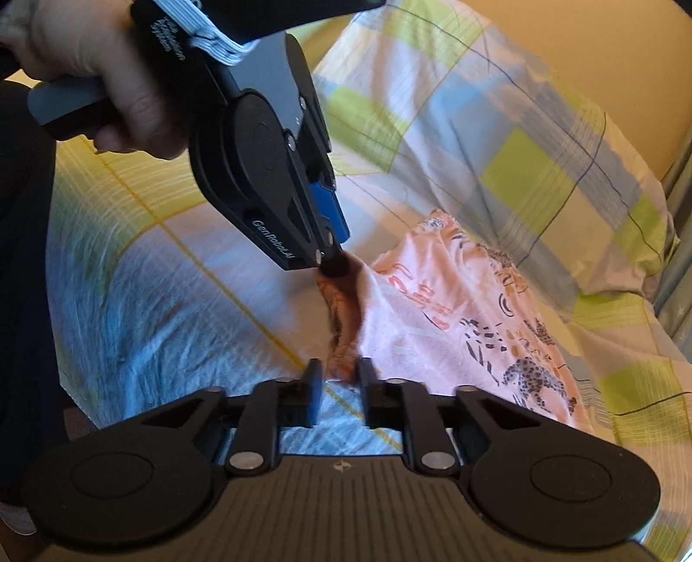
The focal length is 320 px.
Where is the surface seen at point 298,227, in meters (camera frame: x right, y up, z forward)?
(-0.017, 0.024, 0.116)

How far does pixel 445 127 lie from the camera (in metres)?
0.515

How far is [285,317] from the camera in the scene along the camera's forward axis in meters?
0.179

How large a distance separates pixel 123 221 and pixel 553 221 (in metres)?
0.671

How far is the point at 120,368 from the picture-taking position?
0.580 ft

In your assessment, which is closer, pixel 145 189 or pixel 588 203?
pixel 145 189

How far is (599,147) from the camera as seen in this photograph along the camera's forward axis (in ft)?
1.518

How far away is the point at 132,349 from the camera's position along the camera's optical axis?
16.9 centimetres

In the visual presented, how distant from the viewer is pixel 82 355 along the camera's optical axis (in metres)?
0.194

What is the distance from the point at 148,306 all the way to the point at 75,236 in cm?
8.3

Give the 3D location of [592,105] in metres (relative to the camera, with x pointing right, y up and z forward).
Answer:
(0.536, 0.409, 0.462)

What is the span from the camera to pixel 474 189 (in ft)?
1.808

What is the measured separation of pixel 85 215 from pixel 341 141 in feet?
1.685

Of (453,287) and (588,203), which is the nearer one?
(453,287)

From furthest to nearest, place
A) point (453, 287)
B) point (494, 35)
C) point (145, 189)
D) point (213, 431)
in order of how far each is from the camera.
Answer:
point (494, 35)
point (453, 287)
point (145, 189)
point (213, 431)

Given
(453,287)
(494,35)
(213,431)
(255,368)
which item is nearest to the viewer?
(213,431)

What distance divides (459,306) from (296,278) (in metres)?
0.129

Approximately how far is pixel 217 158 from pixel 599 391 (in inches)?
20.66

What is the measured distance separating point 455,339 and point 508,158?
47.4 cm

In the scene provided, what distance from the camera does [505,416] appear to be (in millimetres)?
75

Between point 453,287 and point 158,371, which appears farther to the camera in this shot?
point 453,287

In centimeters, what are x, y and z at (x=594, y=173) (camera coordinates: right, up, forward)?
(49.8, 24.2, 47.9)

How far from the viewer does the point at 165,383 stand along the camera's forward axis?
0.165 meters
